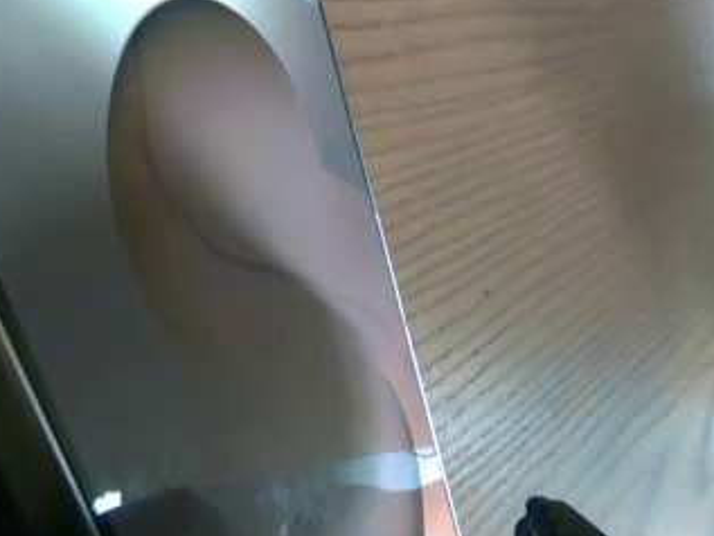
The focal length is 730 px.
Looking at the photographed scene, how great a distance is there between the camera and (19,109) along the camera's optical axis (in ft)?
0.249

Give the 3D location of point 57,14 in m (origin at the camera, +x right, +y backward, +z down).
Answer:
(-0.033, -0.080, -0.028)

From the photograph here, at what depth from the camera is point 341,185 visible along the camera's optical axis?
0.121 m

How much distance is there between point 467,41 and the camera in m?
0.165

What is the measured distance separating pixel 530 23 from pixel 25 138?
14.5 centimetres

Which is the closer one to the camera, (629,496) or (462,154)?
(462,154)

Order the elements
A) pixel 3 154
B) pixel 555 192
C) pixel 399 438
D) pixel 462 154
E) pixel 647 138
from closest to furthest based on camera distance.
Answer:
1. pixel 3 154
2. pixel 399 438
3. pixel 462 154
4. pixel 555 192
5. pixel 647 138

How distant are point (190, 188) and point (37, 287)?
0.082 feet

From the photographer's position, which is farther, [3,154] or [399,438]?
[399,438]

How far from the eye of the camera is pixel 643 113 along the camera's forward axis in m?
0.256

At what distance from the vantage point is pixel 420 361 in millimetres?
149

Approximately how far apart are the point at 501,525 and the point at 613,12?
0.530 feet

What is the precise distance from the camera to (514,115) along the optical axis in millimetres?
182

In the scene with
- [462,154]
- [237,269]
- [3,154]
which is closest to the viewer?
[3,154]

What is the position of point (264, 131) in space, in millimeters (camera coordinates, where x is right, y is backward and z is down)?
(-13, -106, -20)

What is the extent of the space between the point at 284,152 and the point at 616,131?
0.518 feet

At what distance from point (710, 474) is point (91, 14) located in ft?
1.069

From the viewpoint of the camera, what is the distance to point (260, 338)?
0.103 metres

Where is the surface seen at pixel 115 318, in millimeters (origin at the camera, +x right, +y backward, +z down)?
(-28, -84, 6)

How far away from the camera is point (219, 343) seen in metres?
0.096

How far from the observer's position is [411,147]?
147 millimetres

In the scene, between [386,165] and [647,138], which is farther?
[647,138]

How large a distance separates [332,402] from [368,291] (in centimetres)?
2.1
